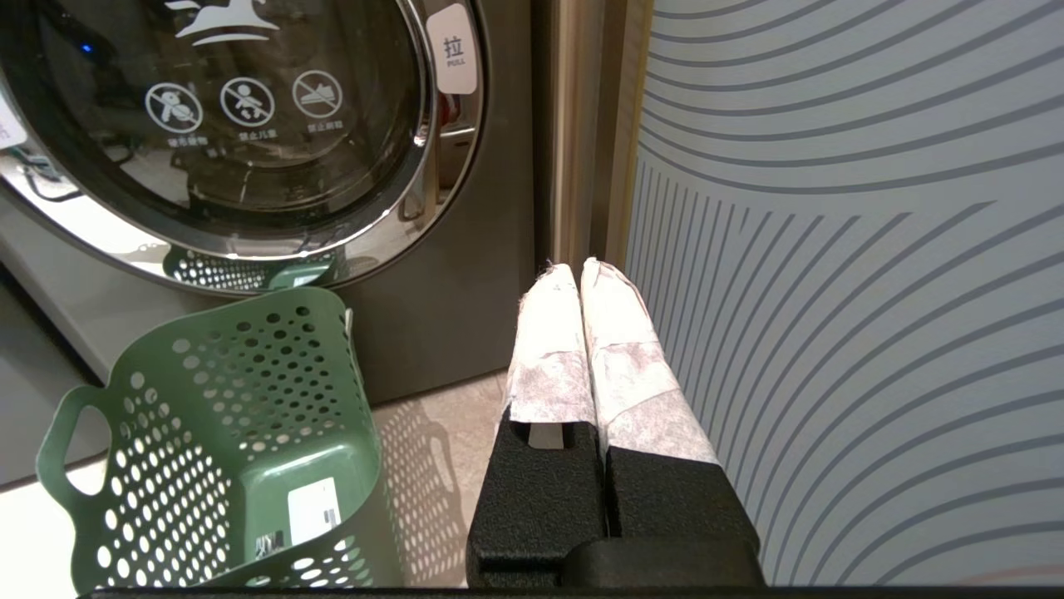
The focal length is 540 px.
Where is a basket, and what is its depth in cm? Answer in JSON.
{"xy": [242, 502], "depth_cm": 81.9}
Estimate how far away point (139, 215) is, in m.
0.626
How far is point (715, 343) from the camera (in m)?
0.330
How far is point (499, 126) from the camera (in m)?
0.708
